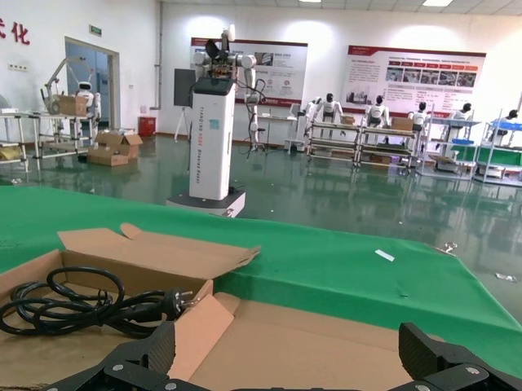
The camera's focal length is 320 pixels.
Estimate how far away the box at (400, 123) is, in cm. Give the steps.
Real span: about 36.6 cm
Edge pixels: (391, 123), (413, 125)
Span in pixels = sqrt((413 - 391)^2 + (125 - 123)^2) = 22 px
Depth = focal length * real span / span in pixels = 320 * 36.6 / 22 = 532.4 cm
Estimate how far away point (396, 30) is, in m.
5.88
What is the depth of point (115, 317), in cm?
38.0
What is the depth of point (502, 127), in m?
4.95
